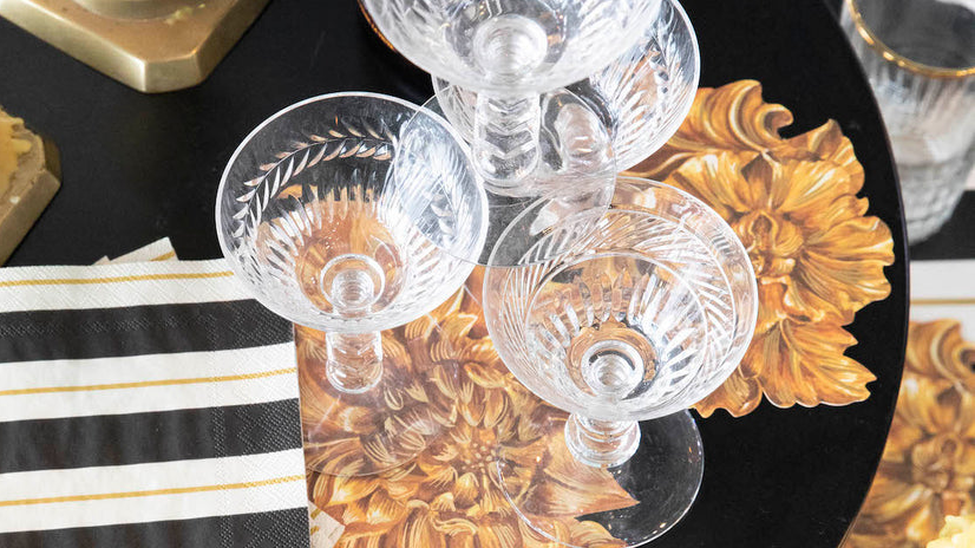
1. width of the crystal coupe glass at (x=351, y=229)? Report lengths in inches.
Approx. 3.2 inches
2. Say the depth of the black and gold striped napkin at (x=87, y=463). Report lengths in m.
Approx. 0.791 metres
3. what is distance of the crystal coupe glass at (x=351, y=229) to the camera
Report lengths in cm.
Approx. 82.5 centimetres
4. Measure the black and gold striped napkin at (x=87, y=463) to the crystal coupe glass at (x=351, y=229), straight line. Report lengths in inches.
Approx. 4.4 inches
